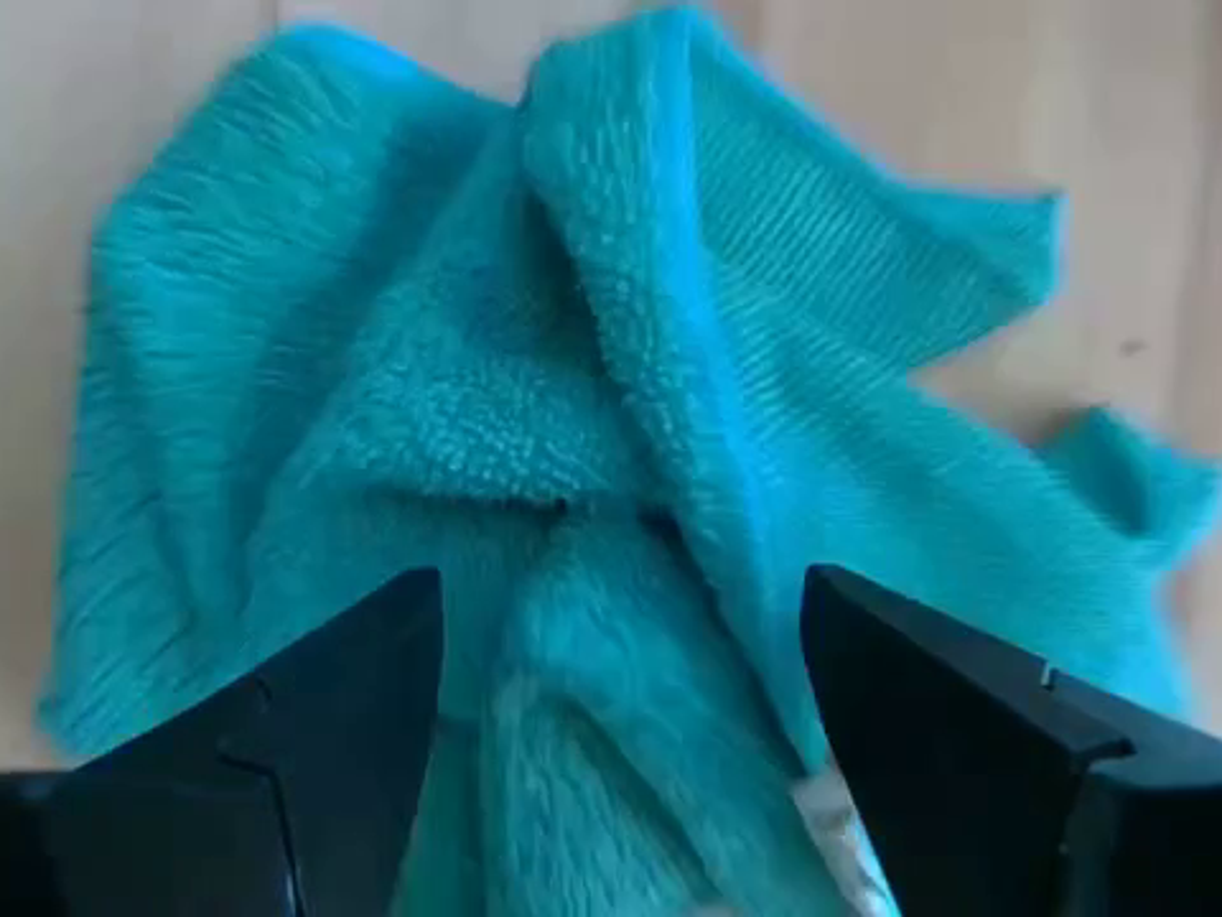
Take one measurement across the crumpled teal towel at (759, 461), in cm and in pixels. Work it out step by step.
Physical size ~ 18.7 cm
Edge pixels: (72, 461), (1207, 461)
Size in pixels = 1207 - 72 = 1135 px
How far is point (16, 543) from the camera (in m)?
0.136
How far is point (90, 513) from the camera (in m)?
0.121
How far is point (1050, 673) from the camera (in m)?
0.075
